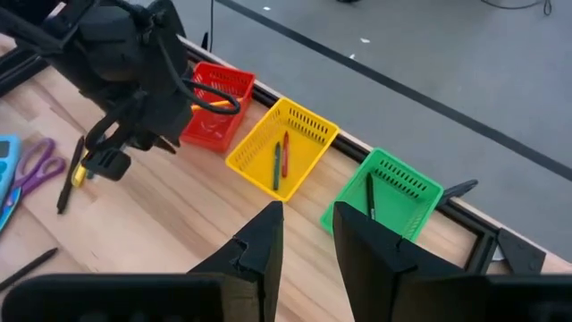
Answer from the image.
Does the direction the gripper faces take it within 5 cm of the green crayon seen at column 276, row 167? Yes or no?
No.

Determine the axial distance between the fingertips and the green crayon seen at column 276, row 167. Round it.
14 in.

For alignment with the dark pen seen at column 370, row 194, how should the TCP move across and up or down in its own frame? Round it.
5 in to the right; 6 in down.

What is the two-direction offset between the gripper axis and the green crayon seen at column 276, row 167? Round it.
1 in to the left; 5 in down.

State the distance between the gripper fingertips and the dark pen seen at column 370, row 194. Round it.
15 in.

